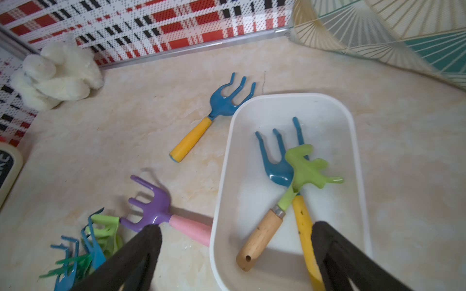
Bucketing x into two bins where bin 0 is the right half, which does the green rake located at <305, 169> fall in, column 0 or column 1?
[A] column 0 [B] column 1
[A] column 0
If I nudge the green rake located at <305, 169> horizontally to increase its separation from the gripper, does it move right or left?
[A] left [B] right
[B] right
